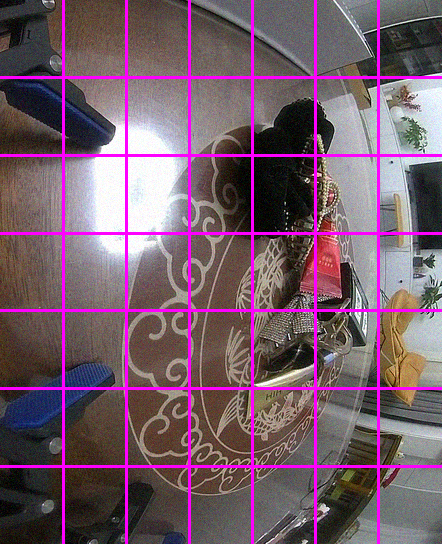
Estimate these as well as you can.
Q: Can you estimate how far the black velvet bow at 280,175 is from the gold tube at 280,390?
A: 18.0 cm.
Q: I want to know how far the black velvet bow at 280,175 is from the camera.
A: 16.1 cm.
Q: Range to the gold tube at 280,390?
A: 21.3 cm.
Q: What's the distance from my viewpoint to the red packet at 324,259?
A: 22.1 cm.
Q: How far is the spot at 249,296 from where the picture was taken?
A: 19.5 cm.
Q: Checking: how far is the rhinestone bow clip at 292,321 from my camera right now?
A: 20.3 cm.
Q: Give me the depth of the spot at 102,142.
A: 10.3 cm.
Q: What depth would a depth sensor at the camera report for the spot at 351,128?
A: 41.1 cm.
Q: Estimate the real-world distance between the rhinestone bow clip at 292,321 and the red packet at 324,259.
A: 6.4 cm.
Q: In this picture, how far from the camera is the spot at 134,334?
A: 13.3 cm.
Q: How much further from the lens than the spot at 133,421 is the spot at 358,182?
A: 26.7 cm.
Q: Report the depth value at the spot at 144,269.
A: 13.5 cm.
